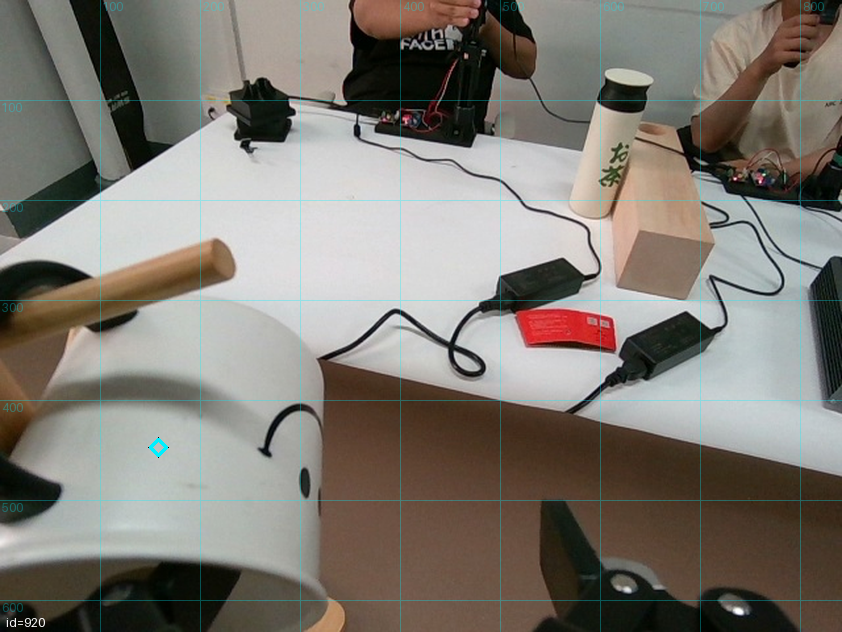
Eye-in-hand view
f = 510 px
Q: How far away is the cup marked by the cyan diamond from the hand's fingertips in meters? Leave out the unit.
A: 0.075
